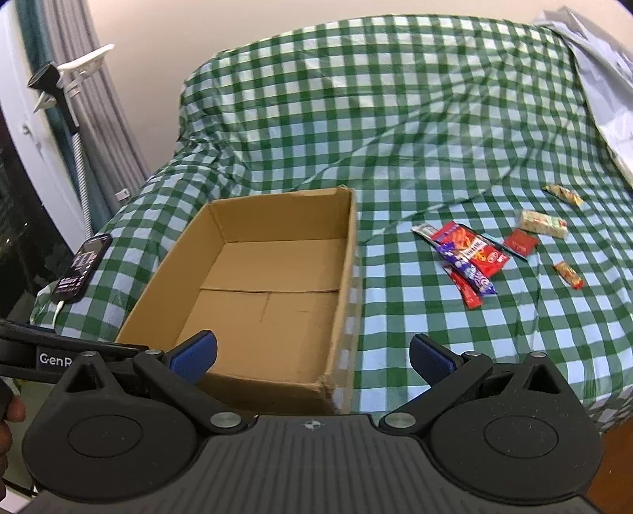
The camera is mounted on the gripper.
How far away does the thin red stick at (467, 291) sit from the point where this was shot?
0.412 metres.

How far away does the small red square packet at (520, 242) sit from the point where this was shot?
0.446 metres.

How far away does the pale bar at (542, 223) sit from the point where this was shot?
0.451 metres.

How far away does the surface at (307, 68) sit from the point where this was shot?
0.626 metres.

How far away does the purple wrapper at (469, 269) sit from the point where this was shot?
0.419 metres.

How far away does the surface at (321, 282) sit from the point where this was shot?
0.465 metres.

